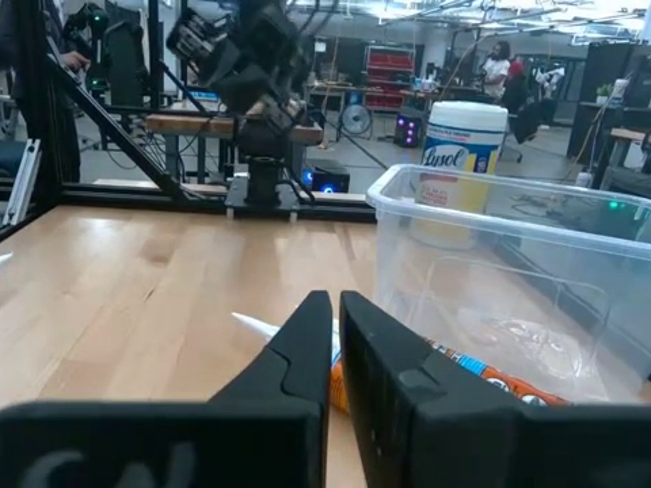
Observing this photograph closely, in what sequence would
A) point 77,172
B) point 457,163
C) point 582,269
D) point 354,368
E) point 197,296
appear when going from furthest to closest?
point 77,172 → point 457,163 → point 197,296 → point 582,269 → point 354,368

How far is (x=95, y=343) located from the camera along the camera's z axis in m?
0.376

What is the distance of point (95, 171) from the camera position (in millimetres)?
758

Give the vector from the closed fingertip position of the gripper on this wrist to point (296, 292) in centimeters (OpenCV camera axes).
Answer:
(-3.5, 3.7, 39.5)

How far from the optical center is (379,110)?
4.491 metres

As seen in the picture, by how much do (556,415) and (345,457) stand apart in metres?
0.291

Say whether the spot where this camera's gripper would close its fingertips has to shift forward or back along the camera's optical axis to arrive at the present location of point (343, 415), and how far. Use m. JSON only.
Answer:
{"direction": "forward", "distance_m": 0.220}

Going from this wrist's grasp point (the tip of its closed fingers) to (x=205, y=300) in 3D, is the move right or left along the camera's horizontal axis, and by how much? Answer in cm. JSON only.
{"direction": "left", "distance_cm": 13.1}

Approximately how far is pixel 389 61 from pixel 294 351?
471.5cm

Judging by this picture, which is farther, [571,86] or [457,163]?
[571,86]

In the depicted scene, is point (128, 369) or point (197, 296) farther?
point (197, 296)

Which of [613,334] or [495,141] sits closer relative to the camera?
[613,334]

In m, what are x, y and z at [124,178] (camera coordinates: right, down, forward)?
(-0.373, -0.121, 0.778)

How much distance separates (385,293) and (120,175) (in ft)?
2.009

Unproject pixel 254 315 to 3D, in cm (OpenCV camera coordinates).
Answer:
(-7.5, 7.4, 45.2)

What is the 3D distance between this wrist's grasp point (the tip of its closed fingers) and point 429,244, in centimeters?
24.6

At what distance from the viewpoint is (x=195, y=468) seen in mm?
36

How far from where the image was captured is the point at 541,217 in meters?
0.470

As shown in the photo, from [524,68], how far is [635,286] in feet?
15.521

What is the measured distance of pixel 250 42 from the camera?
1.649ft

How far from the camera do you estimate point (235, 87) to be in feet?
1.642

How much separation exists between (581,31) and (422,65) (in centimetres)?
143.7

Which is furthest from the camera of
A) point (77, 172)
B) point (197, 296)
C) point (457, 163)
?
point (77, 172)

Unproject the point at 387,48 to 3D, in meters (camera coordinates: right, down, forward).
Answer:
(0.590, -1.914, 4.359)

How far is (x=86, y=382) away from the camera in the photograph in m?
0.329

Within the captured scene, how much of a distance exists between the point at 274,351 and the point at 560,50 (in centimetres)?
514.4

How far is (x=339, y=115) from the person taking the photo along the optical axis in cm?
447.5
